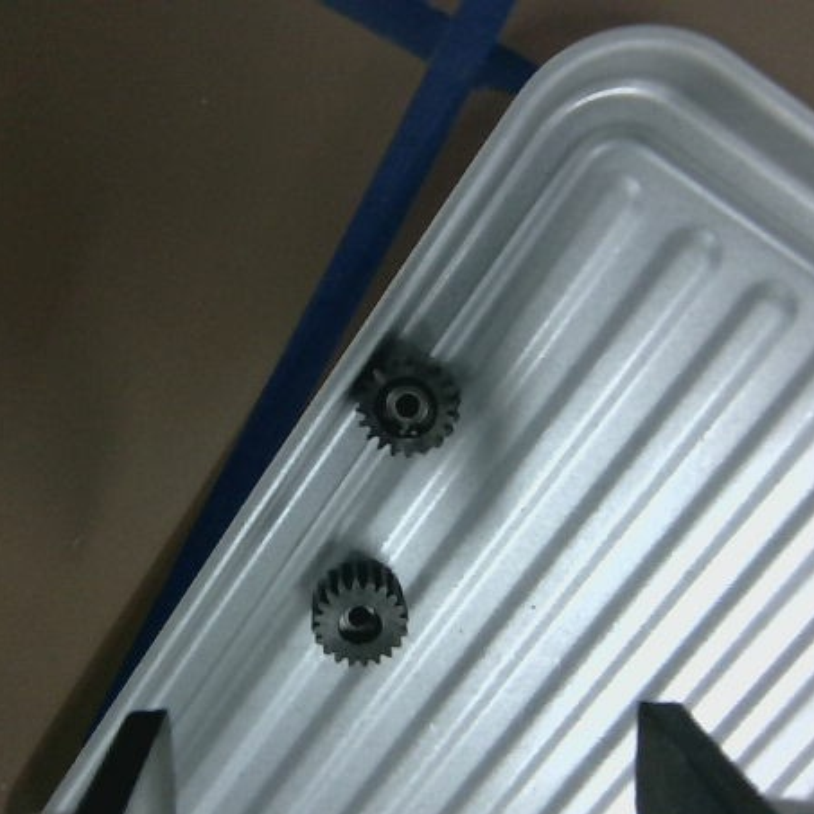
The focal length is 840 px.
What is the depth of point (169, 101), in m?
0.176
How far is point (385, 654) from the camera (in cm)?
18.7
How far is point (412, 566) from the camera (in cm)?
19.4
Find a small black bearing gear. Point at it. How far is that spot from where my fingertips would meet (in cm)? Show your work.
Where the fingertips would meet: at (399, 732), depth ≈ 16.0 cm
Small black bearing gear: at (360, 615), depth ≈ 18.9 cm
Forward = object depth − fingertip depth = 18.9 − 16.0 = 2.9 cm
Right of the fingertips ≈ -0.7 cm
Down from the fingertips ≈ -1.6 cm
Distance = √(forward² + right² + down²) = √(2.9² + (-0.7)² + (-1.6)²) = 3.4 cm
